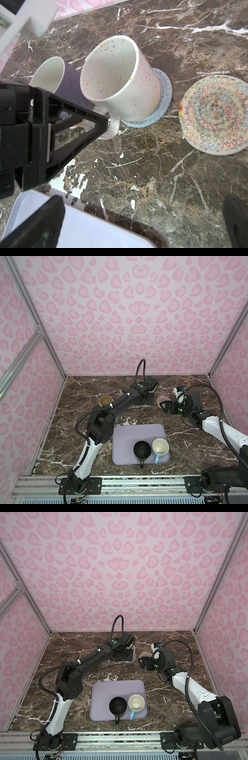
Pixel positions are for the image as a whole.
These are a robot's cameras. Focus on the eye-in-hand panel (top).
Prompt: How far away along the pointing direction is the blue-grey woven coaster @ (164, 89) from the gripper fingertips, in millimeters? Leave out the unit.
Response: 198

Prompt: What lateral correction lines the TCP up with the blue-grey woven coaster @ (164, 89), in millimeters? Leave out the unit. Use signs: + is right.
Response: 40

